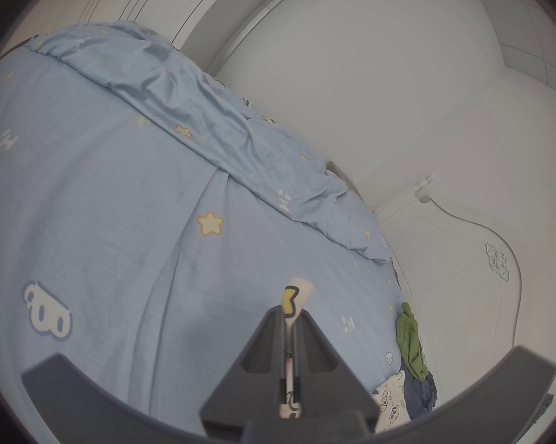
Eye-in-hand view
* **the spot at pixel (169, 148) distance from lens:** 9 in
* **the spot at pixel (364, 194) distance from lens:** 56 in
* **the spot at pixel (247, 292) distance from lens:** 7 in
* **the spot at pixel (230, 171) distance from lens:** 11 in
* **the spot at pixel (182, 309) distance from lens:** 5 in
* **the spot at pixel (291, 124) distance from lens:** 46 in
